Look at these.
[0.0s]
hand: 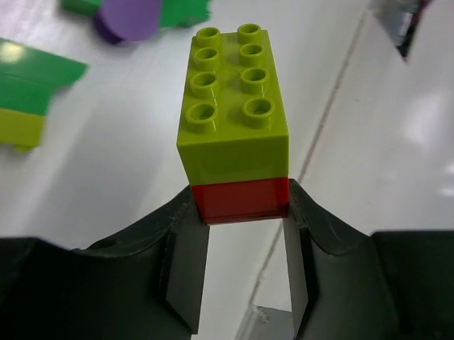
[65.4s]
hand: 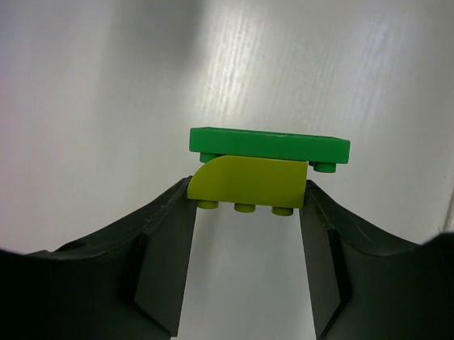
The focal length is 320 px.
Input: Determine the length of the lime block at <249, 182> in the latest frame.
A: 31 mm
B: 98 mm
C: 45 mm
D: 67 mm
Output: C
